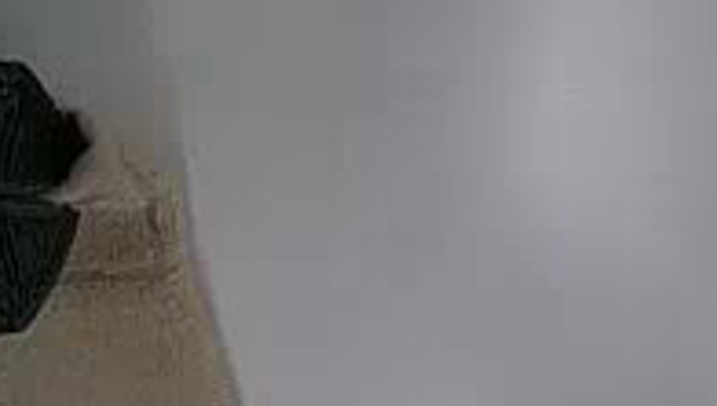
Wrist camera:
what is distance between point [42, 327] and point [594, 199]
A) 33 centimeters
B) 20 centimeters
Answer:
B
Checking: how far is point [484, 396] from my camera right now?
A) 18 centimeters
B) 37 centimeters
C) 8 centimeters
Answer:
B
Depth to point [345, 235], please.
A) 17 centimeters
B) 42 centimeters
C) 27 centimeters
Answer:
C
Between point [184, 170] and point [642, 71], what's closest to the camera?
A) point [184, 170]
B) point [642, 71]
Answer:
A
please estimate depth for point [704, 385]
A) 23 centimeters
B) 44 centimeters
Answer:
B
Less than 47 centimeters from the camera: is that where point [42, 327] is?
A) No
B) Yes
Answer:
B
